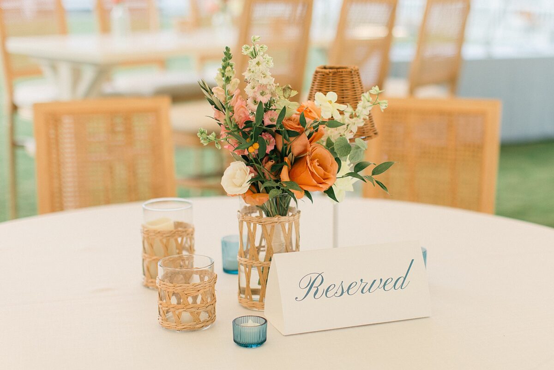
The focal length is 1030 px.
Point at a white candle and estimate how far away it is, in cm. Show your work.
Position in the image: (158, 242)
Opposite edges: (156, 275), (163, 217)
Span in the image = sqrt((163 - 156)**2 + (275 - 217)**2) = 58 px
True span ~ 9.7 cm
Distance = focal length * true span / span in the image = 1030 * 9.7 / 58 = 172.3 cm
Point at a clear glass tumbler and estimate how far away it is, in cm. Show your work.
Position in the image: (165, 232)
Opposite edges: (147, 286), (177, 198)
Span in the image = sqrt((177 - 147)**2 + (286 - 198)**2) = 93 px
True span ~ 15.2 cm
Distance = focal length * true span / span in the image = 1030 * 15.2 / 93 = 168.3 cm
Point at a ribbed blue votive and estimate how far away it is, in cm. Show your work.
Position in the image: (249, 331)
Opposite edges: (232, 331), (267, 330)
Span in the image = sqrt((267 - 232)**2 + (331 - 330)**2) = 35 px
True span ~ 4.8 cm
Distance = focal length * true span / span in the image = 1030 * 4.8 / 35 = 141.3 cm
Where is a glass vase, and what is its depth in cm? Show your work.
Position in the image: (263, 244)
Opposite edges: (243, 305), (279, 195)
Span in the image = sqrt((279 - 243)**2 + (305 - 195)**2) = 116 px
True span ~ 17.4 cm
Distance = focal length * true span / span in the image = 1030 * 17.4 / 116 = 154.5 cm
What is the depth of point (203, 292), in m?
1.494
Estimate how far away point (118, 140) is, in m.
2.351
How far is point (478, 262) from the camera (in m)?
1.773
